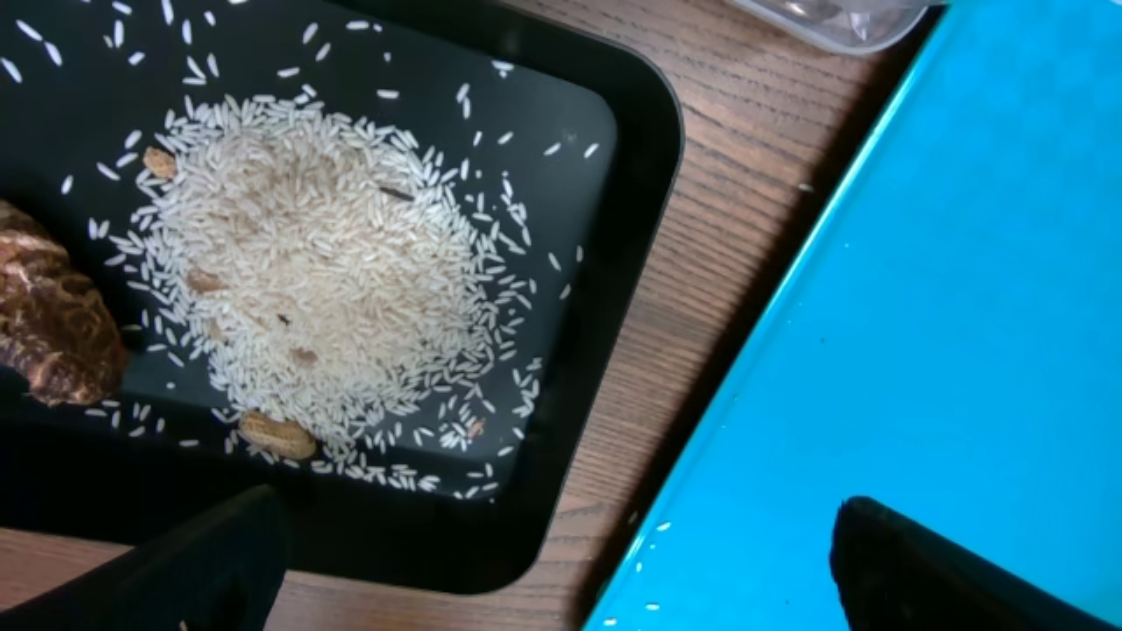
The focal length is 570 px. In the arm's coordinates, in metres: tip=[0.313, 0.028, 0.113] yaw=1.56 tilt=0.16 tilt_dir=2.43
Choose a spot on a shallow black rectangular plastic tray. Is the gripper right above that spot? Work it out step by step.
Shallow black rectangular plastic tray: at (99, 484)
Going straight down, the gripper lands at: (527, 304)
Offset right in the picture ≈ -0.153 m
Offset up in the picture ≈ -0.060 m
Picture right, in the arm's axes = (cos(yaw), sin(yaw)) = (cos(1.56), sin(1.56)) = (0.011, 1.000)
Picture up, in the arm's axes = (-sin(yaw), cos(yaw)) = (-1.000, 0.011)
Move = offset right · picture right + offset up · picture up = -0.153 · (0.011, 1.000) + (-0.060) · (-1.000, 0.011) = (0.058, -0.154) m
New position = tip + move = (0.313, 0.028) + (0.058, -0.154) = (0.371, -0.126) m
Distance to move = √(0.058² + (-0.154)²) = 0.165 m
Lined up (within 0.02 m)? 0.165 ≥ 0.02, so no
